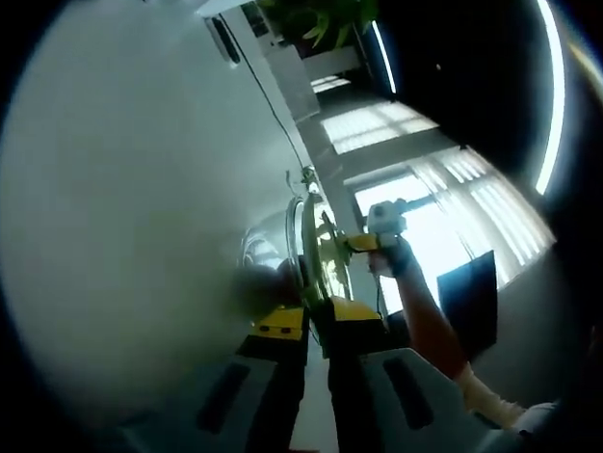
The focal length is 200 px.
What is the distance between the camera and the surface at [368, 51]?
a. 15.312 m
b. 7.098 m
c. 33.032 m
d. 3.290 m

d. 3.290 m

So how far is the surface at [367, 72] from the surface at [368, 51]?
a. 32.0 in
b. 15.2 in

a. 32.0 in

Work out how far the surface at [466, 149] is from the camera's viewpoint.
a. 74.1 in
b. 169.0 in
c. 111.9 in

a. 74.1 in

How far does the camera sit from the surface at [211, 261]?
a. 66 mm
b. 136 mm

b. 136 mm

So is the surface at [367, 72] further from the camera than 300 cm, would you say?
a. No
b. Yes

b. Yes

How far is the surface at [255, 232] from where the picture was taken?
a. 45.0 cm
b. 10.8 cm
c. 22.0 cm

c. 22.0 cm

